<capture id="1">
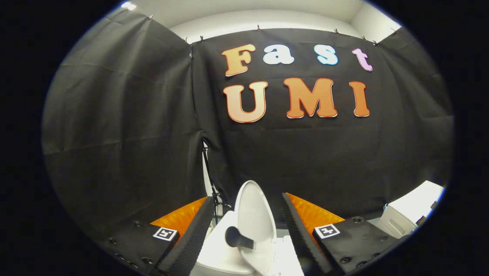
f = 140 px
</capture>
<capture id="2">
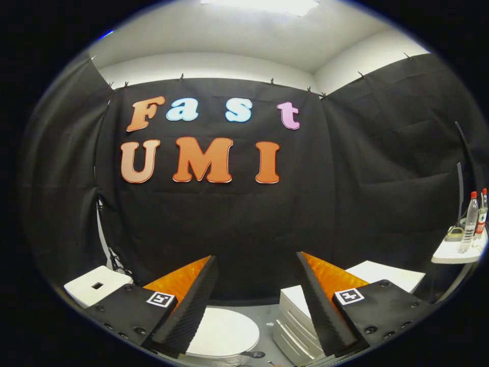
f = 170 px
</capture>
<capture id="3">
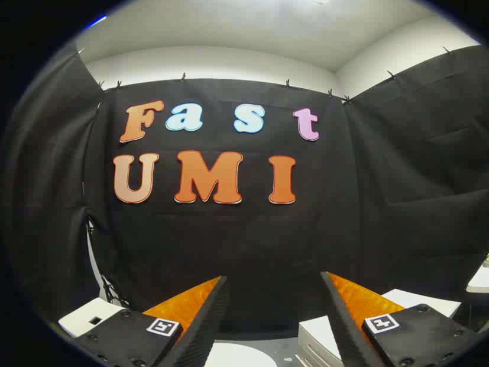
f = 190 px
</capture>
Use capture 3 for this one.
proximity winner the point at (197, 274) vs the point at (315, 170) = point at (197, 274)
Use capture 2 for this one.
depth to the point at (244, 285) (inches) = 44
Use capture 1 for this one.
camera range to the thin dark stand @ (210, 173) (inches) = 54
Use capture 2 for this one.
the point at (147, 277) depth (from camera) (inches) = 42
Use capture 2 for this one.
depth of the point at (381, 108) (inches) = 32
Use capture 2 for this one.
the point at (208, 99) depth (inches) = 46
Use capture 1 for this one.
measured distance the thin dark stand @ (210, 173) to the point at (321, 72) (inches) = 58
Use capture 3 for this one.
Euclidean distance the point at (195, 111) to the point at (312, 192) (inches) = 41
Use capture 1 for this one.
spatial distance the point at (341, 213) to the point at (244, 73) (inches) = 69
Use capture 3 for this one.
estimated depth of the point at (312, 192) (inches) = 49
